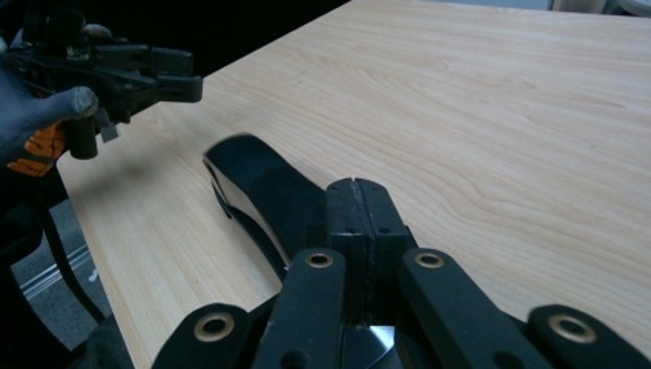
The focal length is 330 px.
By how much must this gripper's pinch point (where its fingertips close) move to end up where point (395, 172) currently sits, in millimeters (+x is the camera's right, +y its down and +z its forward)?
(52, -16, 176)

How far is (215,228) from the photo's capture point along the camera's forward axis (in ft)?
0.933

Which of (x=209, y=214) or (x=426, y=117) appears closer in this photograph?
(x=209, y=214)

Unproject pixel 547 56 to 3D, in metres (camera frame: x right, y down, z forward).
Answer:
(0.248, -0.143, 0.369)

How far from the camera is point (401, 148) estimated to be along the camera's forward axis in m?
0.310

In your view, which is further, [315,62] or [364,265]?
[315,62]

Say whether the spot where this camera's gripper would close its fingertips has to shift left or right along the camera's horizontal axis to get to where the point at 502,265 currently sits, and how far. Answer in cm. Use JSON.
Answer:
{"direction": "right", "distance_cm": 10.3}

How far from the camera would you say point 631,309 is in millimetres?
177

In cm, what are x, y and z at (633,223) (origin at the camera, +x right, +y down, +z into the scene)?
(19.6, 2.5, 21.1)

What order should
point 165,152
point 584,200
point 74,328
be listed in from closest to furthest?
point 584,200 < point 165,152 < point 74,328

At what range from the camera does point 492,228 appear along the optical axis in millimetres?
230

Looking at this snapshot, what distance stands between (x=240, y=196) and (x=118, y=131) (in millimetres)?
323

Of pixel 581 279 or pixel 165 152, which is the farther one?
pixel 165 152

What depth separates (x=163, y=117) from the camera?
459 millimetres

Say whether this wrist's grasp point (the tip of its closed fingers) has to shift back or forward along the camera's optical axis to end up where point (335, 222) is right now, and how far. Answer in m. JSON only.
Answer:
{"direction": "back", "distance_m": 0.032}

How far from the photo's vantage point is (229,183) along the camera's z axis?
0.795 ft

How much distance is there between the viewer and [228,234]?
276 millimetres

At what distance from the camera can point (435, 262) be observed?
0.228 ft

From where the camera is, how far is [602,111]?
0.949 feet

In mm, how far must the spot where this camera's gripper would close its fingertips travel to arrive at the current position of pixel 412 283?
51

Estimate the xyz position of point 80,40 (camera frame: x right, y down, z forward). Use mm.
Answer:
(-219, -129, 297)

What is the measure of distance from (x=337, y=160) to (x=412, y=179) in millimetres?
74

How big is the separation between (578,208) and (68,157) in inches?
21.52

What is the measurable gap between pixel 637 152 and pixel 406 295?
29.0 cm

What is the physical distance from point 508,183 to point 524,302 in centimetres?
9.7

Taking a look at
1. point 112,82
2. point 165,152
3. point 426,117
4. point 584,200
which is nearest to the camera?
point 584,200

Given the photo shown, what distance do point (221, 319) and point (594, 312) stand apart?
210 millimetres
